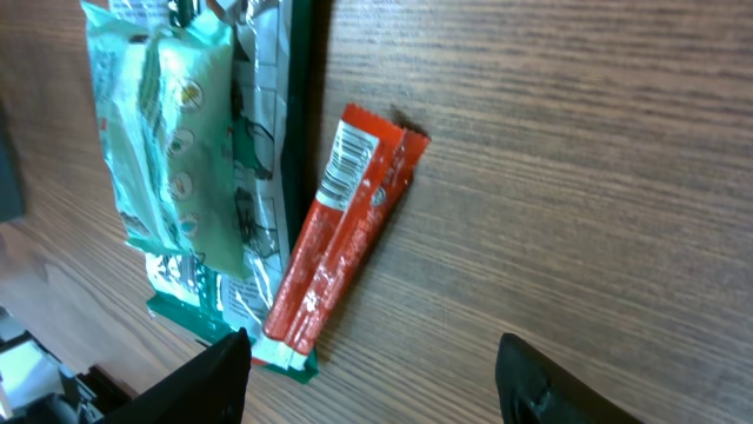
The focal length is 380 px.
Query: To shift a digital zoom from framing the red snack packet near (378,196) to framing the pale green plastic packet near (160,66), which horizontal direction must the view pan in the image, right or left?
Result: left
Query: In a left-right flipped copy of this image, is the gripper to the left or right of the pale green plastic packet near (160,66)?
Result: left
